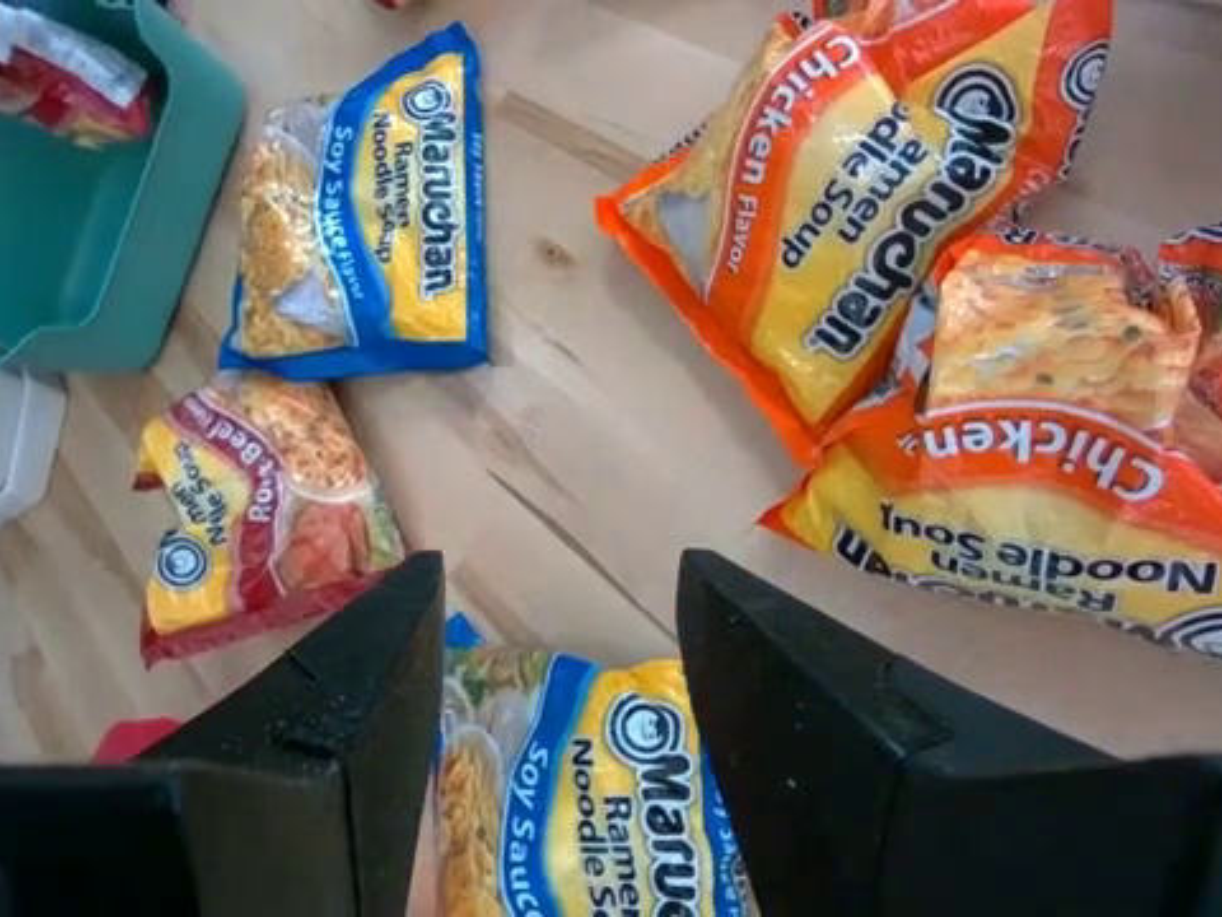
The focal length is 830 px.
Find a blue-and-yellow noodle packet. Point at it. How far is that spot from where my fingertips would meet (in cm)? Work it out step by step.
Where the fingertips would meet: pixel (581, 598), depth ≈ 10.9 cm
Blue-and-yellow noodle packet: pixel (362, 294), depth ≈ 33.6 cm
Ahead = object depth − fingertip depth = 33.6 − 10.9 = 22.7 cm
Right of the fingertips ≈ -6.7 cm
Down from the fingertips ≈ -8.4 cm
Total distance = √(ahead² + right² + down²) = √(22.7² + (-6.7)² + (-8.4)²) = 25.1 cm
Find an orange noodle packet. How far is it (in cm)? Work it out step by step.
Position in the image: (1070, 469)
Edge pixels: (1041, 607), (1134, 252)
Span in the image = √((1134 − 1041)² + (607 − 252)²) = 367 px
Physical span ≈ 8.1 cm
Distance = focal length × physical span / span in the image = 830 × 8.1 / 367 = 18.3 cm
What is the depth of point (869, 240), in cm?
22.2
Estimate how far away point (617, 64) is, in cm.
32.2
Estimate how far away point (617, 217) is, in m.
0.295
